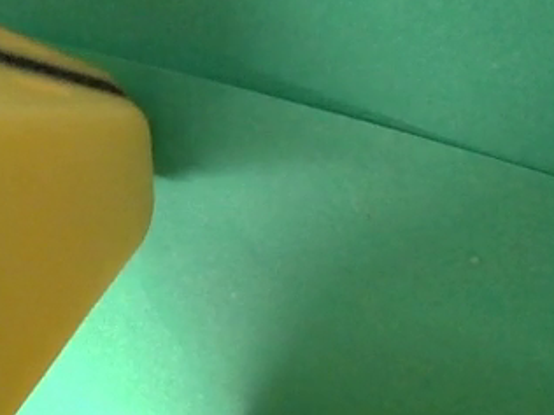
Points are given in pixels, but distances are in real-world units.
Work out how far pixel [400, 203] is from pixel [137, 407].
roughly 0.053 m
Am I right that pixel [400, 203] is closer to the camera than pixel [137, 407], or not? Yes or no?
yes
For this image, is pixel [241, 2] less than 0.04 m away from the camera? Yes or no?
no
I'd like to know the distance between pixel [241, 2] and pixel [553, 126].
Around 0.035 m, point to point.
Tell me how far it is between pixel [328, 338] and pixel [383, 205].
I'd say 0.019 m.
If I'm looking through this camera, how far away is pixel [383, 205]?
Roughly 0.075 m.
